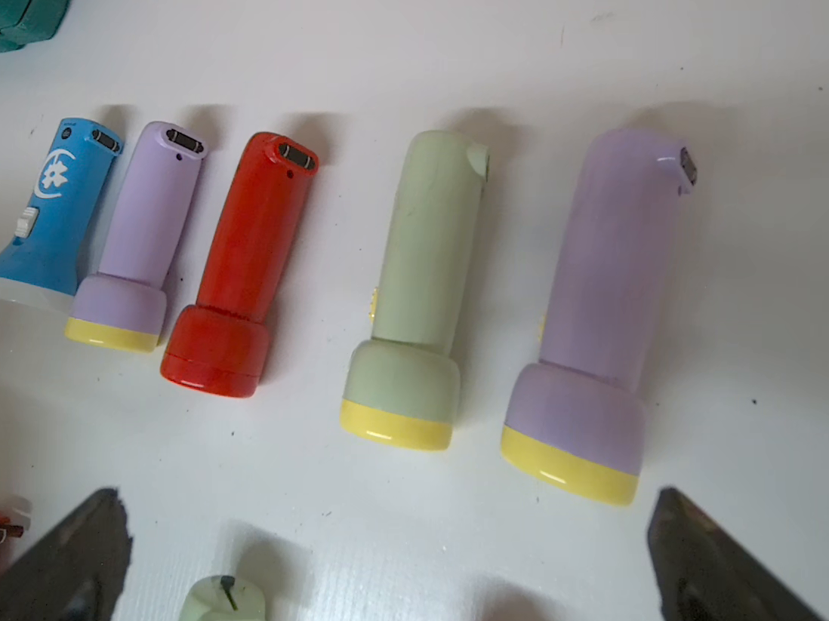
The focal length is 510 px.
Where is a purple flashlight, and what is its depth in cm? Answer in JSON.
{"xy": [574, 413], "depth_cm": 16.9}
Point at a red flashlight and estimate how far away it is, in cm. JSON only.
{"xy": [217, 351], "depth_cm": 23.6}
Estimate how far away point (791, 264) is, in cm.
18.5
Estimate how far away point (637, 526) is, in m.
0.184
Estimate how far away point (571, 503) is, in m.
0.194
